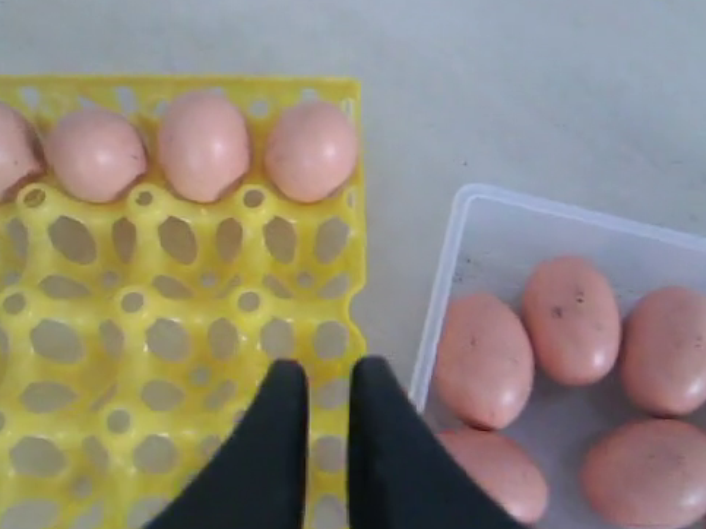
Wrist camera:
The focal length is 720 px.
how far between point column 410, row 339 and point column 689, row 263
Answer in centimeters. Roughly is fine.
Answer: 15 cm
How far into the scene is point column 85, row 237, counting from the camera (centimeters)? Roughly is fine.
Answer: 34 cm
Need to know the nearer one: point column 310, row 88 or point column 59, row 512.
Answer: point column 59, row 512
Depth of point column 95, row 186 from the viewer (centimeters)? Roughly is fine.
Answer: 30 cm
Out of point column 499, row 376 and point column 689, row 263, which is closer in?
Answer: point column 499, row 376
Determine the distance from point column 310, row 88 to point column 59, row 512. Answer in centimeters. Roughly is fine.
Answer: 23 cm
What is the depth value of point column 410, row 339 (centimeters)? Roughly is fine.
Answer: 35 cm
Measure point column 499, row 376 to point column 85, row 237, straight line. Answer in centimeters. Roughly is fine.
Answer: 20 cm
